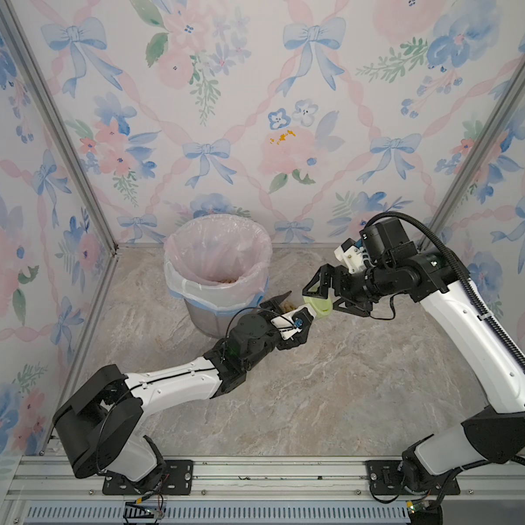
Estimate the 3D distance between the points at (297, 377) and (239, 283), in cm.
34.5
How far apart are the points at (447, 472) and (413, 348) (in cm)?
40.2
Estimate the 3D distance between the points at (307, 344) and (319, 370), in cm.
8.6
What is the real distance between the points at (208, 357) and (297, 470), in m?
0.399
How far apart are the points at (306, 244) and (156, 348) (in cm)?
67.9
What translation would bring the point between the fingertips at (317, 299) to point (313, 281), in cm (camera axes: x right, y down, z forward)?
-2.0, -3.9, -5.0
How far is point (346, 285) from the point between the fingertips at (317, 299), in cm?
10.3
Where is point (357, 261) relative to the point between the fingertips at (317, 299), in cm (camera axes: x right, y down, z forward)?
6.9, -7.9, -5.3
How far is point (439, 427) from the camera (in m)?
0.835
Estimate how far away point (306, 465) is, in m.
0.789
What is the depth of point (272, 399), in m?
0.877
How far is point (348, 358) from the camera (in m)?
0.952
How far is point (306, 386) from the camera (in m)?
0.899
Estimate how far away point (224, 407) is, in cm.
86.3
